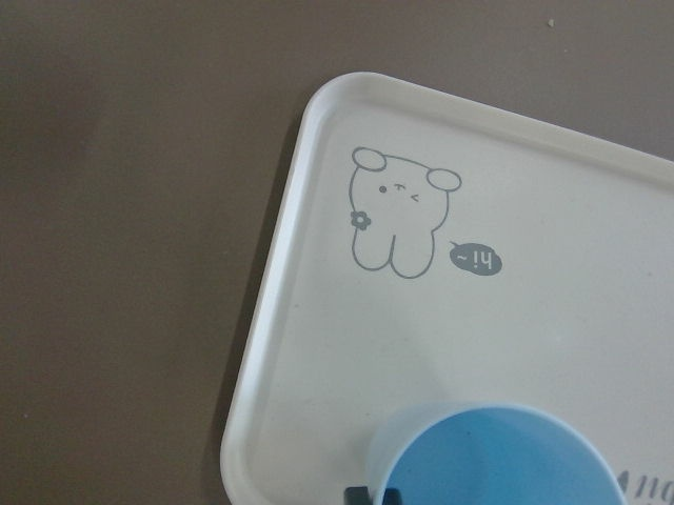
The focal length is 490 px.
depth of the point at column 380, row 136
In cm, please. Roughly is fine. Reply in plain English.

That's 26 cm.

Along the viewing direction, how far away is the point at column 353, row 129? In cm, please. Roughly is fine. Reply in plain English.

Its depth is about 26 cm.

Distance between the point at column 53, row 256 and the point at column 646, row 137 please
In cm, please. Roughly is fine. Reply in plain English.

Looks like 33 cm.

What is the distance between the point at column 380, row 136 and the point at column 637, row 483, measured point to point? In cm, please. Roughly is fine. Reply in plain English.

Roughly 22 cm.

